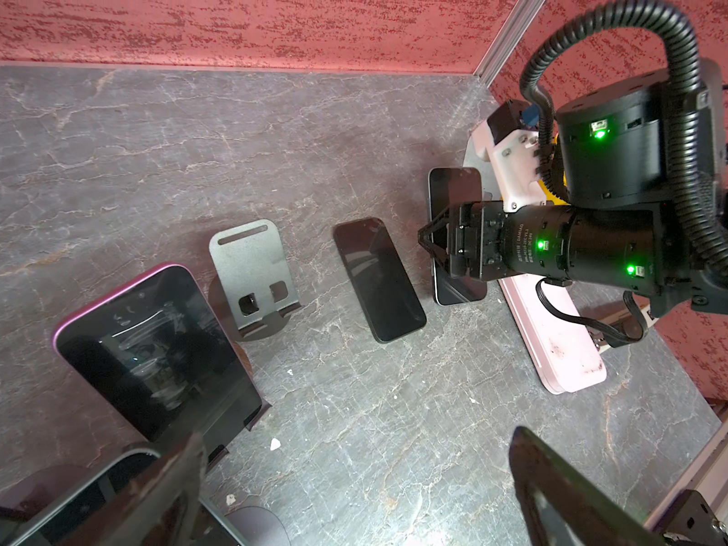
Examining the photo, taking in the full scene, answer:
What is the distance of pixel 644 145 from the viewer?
6.66 inches

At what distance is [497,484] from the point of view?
12.70 inches

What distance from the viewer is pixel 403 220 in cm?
43.5

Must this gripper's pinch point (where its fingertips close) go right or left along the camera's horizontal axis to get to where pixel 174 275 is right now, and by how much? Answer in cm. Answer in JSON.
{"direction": "left", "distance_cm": 11.0}

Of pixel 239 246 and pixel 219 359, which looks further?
pixel 239 246

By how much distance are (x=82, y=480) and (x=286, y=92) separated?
485mm

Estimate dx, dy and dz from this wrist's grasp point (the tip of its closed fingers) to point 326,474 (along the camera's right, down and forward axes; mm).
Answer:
(-32, 119, 183)

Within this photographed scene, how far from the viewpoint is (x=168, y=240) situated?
0.320 metres

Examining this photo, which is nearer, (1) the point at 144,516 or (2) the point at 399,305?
(1) the point at 144,516

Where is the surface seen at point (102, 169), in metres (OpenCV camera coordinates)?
(-0.286, -0.105, 0.329)

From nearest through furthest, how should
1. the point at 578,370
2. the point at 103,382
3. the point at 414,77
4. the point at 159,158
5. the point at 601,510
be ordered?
the point at 601,510 → the point at 103,382 → the point at 159,158 → the point at 578,370 → the point at 414,77

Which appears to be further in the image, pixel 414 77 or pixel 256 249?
pixel 414 77

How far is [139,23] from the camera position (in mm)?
387

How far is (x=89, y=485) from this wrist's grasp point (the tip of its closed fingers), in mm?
115

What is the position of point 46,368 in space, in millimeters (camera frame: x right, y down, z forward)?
(-260, 73, 246)

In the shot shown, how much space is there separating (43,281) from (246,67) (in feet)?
1.310

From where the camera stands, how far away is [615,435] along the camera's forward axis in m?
0.395

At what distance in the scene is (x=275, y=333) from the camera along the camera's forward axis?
313 mm

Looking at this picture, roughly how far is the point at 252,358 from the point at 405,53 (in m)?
0.588

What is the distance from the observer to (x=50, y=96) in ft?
1.129

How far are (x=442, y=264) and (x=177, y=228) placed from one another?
284 mm

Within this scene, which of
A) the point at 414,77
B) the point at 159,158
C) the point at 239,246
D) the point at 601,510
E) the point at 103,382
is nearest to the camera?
the point at 601,510

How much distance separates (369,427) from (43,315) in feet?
1.001

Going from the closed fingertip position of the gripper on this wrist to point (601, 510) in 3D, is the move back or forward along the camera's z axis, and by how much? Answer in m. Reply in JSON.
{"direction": "back", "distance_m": 0.030}

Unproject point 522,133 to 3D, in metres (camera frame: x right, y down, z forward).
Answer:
(0.137, -0.113, 0.269)

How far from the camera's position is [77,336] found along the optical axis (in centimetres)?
15.2

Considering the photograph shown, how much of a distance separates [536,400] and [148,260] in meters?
0.461
